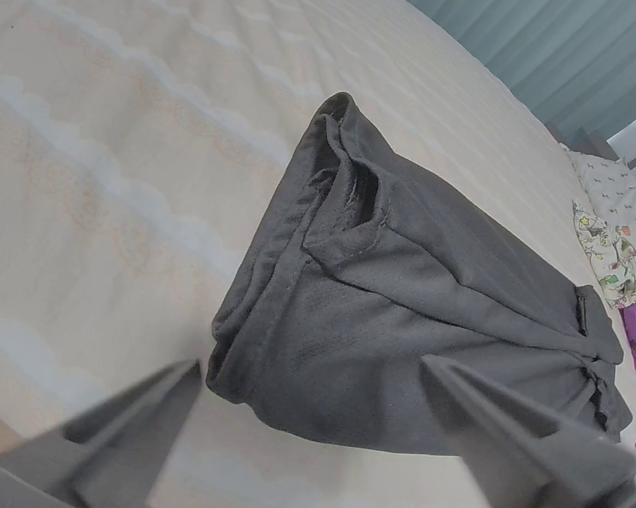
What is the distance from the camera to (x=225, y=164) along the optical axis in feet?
0.462

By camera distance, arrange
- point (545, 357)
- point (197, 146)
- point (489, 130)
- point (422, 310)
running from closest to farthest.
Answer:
1. point (197, 146)
2. point (422, 310)
3. point (545, 357)
4. point (489, 130)

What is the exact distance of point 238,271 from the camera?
0.400ft

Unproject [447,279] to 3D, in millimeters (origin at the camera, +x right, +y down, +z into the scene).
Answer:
(80, 17, 167)

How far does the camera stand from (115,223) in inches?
3.99

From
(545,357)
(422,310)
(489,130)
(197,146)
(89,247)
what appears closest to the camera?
(89,247)

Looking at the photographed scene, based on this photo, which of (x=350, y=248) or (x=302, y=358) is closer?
(x=302, y=358)

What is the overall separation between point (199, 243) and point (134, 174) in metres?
0.046

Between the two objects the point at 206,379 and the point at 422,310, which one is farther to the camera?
the point at 422,310

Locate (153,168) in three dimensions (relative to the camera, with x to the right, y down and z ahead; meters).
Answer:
(-0.079, -0.039, 0.119)

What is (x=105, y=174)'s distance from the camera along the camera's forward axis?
10.5cm

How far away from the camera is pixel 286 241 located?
0.133m

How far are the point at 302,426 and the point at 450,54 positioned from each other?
897 millimetres

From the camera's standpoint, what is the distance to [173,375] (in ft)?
0.257

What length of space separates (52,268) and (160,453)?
7.7 centimetres

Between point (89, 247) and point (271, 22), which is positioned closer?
point (89, 247)

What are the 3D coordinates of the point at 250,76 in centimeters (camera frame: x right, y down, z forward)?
(-5.0, -13.0, 18.0)

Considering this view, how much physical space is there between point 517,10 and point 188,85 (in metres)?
1.729

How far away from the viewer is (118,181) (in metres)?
0.107

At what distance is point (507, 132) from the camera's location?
0.519 m

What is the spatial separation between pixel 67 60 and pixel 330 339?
21.9cm

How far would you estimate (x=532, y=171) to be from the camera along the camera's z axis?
1.618ft

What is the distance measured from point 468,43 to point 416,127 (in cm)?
148.8
